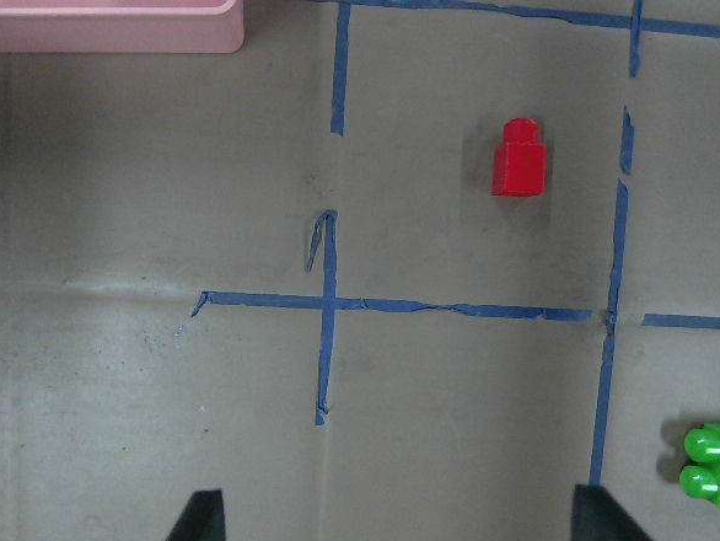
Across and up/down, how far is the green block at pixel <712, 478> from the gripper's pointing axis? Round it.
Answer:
28 centimetres to the right; 13 centimetres down
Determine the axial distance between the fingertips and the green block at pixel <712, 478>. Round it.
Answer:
About 30 centimetres
